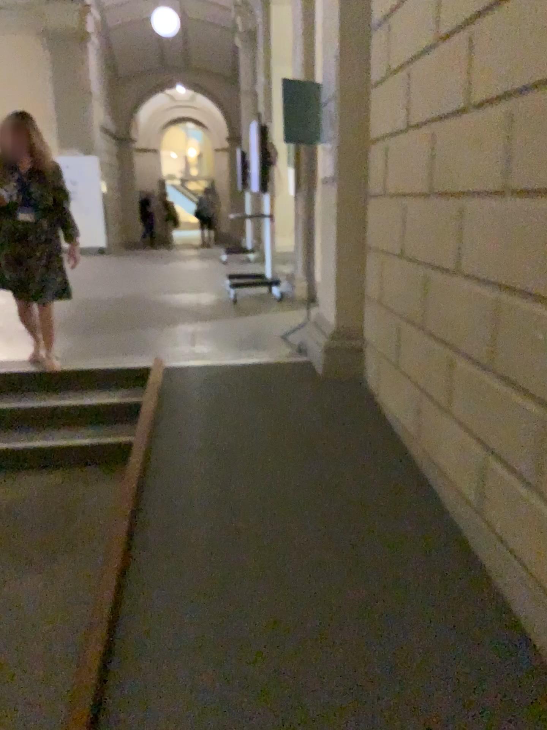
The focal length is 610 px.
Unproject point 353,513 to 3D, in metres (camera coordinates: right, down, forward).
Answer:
(0.32, 0.62, 2.45)

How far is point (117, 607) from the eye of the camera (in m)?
1.96

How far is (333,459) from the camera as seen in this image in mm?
2873

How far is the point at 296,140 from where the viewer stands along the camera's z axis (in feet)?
13.6

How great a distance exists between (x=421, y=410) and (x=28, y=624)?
5.78 feet

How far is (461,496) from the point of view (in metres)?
2.28

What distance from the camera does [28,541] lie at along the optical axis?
2.72m

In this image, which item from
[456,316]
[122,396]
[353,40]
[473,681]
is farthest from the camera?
[122,396]

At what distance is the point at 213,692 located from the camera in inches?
64.9

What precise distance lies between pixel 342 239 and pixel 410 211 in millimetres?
986

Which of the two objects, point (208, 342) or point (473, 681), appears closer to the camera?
point (473, 681)

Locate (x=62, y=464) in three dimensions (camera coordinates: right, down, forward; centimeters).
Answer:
(-121, 62, 355)

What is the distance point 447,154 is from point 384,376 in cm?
132

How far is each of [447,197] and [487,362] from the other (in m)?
0.69

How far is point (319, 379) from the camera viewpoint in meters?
3.78

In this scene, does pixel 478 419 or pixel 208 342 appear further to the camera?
pixel 208 342

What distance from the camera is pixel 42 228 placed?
392 centimetres

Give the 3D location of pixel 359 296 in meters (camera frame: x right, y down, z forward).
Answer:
(0.53, -0.37, 3.79)

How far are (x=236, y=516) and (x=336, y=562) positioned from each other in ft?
1.52

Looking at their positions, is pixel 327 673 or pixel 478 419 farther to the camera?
pixel 478 419

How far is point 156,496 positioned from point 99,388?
1.63m

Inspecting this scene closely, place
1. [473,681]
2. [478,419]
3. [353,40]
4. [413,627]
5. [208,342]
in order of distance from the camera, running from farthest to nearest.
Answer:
1. [208,342]
2. [353,40]
3. [478,419]
4. [413,627]
5. [473,681]

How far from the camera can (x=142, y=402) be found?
3.42m
